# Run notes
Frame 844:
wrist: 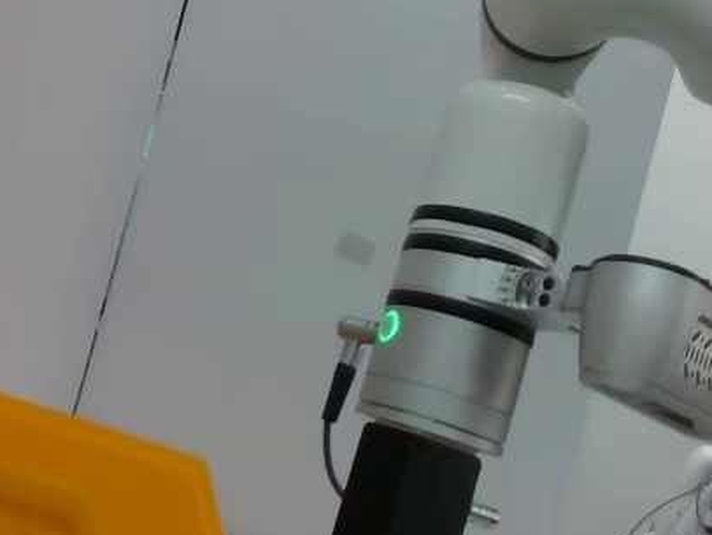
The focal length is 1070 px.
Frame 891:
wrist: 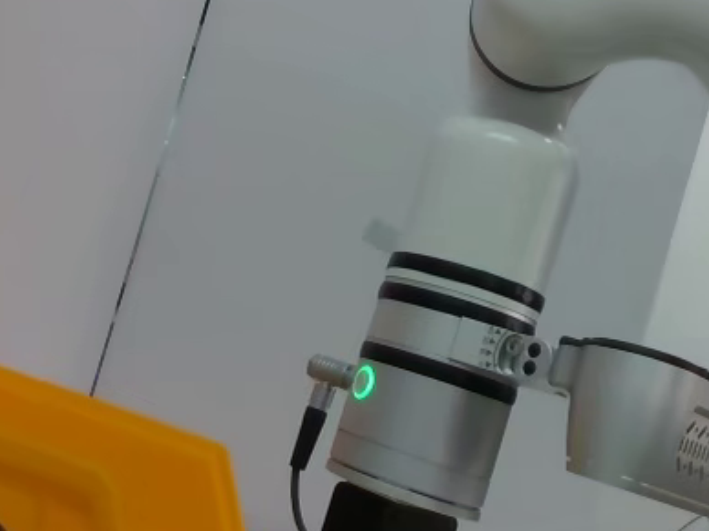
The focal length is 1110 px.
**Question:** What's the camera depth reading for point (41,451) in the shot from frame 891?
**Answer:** 437 millimeters

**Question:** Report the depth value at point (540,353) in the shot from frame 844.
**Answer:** 827 millimeters

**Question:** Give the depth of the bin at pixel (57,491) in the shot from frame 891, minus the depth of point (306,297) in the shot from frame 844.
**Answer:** -428 millimeters

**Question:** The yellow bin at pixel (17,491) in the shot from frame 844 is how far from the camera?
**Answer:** 429 millimeters

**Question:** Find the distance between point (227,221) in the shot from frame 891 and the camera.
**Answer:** 894 millimeters

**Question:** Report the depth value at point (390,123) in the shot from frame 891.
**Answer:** 870 millimeters

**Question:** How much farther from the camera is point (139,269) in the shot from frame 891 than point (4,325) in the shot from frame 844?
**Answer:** 152 millimeters

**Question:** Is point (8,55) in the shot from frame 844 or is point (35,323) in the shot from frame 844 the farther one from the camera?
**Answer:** point (35,323) in the shot from frame 844

